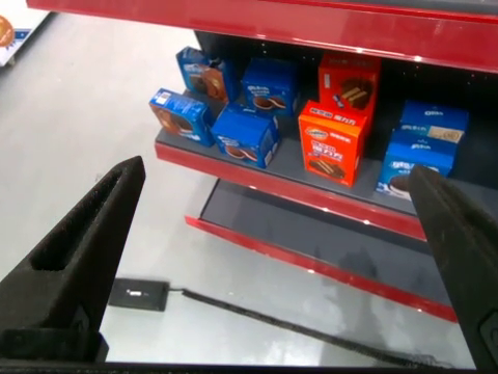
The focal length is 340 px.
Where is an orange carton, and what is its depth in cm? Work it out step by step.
Pixel: (333, 129)
Edge pixels: (301, 135), (361, 152)
Size in pixels = √((361 - 301)² + (152 - 135)²) = 62 px
Real size ≈ 10.4 cm
Depth = focal length × real size / size in pixels = 340 × 10.4 / 62 = 57.0 cm
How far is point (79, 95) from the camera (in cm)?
175.4
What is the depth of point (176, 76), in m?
1.655
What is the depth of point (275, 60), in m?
0.732
